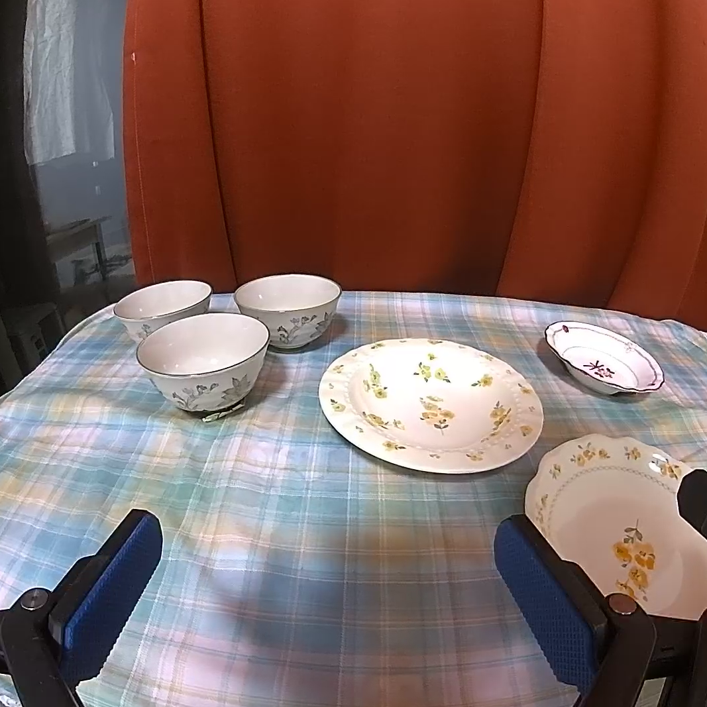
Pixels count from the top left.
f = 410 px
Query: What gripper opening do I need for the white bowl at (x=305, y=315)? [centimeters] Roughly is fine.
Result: I'd say 10 cm.
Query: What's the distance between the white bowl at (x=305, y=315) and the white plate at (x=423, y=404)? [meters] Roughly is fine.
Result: Looks like 0.16 m.
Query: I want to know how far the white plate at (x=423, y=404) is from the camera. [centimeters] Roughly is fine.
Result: Approximately 40 cm.
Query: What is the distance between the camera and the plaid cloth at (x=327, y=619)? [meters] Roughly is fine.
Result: Close to 0.22 m.
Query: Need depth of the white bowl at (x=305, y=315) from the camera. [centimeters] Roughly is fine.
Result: Looks like 45 cm.
